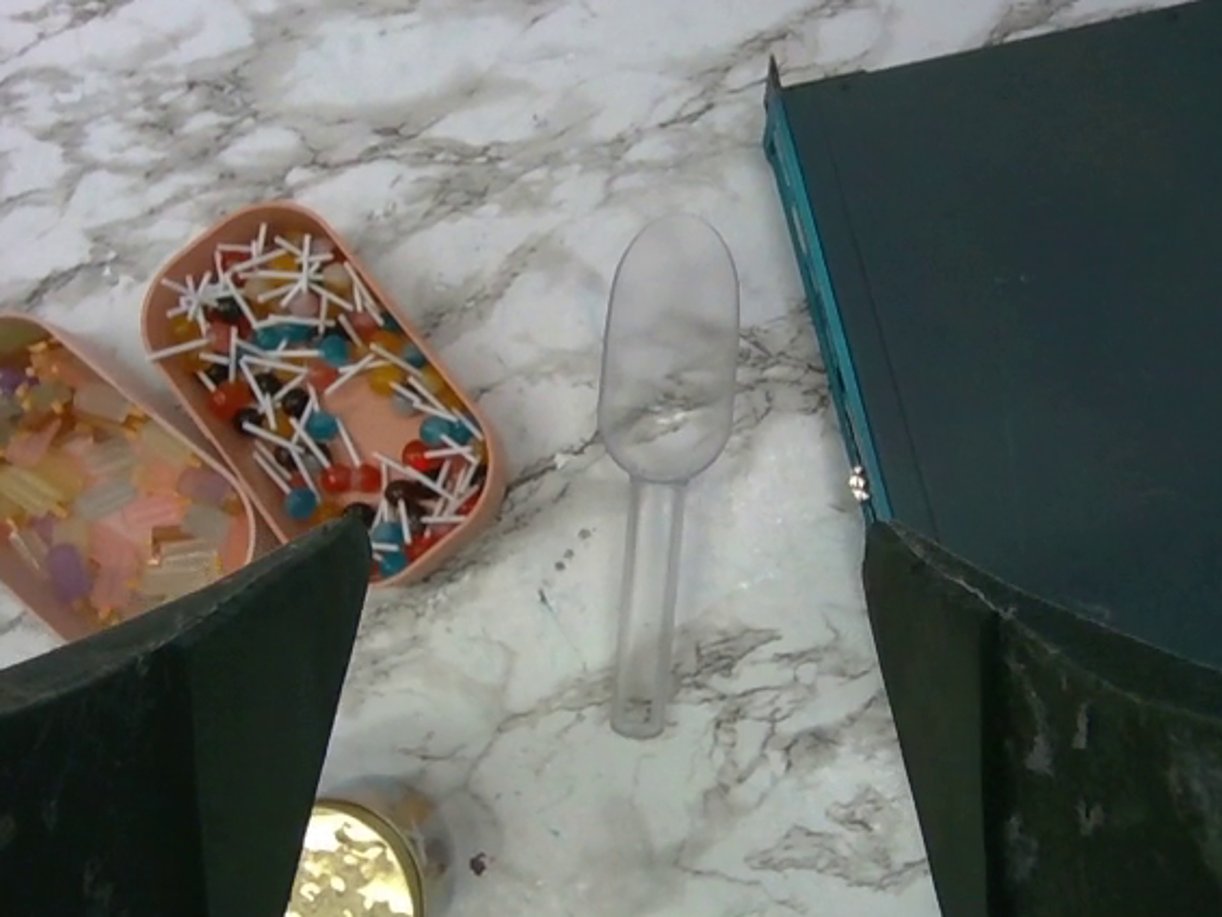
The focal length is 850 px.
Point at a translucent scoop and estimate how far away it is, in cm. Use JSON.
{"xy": [673, 299], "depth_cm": 42.5}
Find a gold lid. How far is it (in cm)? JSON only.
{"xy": [357, 892], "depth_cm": 32.0}
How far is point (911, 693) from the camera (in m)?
0.125
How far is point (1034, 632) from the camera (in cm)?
9.3
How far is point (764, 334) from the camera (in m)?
0.419
